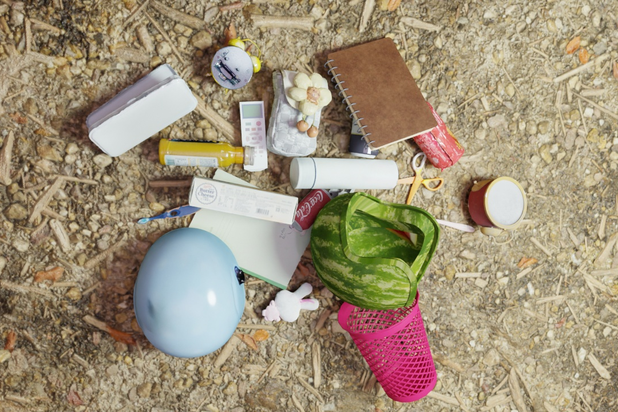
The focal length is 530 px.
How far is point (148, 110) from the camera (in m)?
0.981
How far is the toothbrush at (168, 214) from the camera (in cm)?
108.0
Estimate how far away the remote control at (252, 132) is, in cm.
109.5
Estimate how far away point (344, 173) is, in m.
1.082
